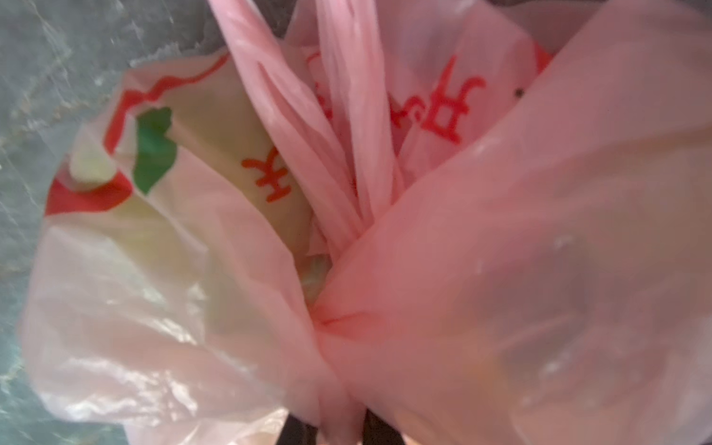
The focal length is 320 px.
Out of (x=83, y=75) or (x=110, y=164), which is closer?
(x=110, y=164)

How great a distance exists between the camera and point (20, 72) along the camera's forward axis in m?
0.11

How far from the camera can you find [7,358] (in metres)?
0.15

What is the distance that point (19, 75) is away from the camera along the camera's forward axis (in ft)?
0.37

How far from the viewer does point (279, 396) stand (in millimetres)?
78

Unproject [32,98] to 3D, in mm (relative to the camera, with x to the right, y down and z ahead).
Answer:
(-126, -45, 116)

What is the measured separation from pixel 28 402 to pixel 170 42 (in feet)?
0.62

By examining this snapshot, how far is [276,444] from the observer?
0.07m

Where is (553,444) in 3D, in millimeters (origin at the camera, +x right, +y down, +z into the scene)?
(86, 91, 148)

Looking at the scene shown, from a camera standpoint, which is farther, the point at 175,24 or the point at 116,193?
the point at 175,24

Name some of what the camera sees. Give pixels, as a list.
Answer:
- plastic bag [576, 234]
- gathered knot [332, 329]

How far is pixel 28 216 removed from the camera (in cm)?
12.8

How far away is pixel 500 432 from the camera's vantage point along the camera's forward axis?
0.12m

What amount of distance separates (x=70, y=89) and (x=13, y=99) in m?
0.02

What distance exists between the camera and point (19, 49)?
11.0 centimetres
